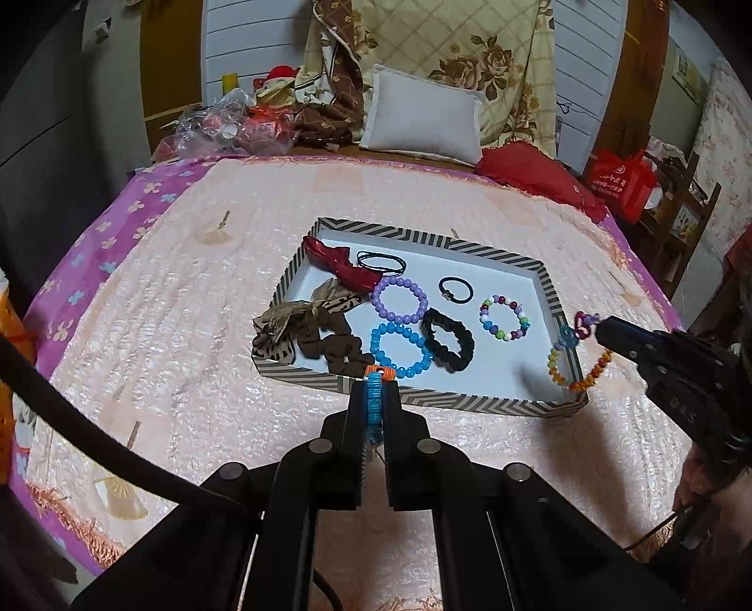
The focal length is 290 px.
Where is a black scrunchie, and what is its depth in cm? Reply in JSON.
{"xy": [442, 353], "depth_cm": 27.1}
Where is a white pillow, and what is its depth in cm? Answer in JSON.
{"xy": [419, 117], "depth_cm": 77.9}
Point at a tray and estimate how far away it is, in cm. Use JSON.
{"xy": [505, 378], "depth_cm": 28.2}
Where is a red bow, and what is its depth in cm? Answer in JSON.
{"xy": [356, 278], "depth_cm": 30.7}
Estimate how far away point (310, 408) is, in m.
0.243
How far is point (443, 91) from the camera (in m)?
0.787
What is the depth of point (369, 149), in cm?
80.4
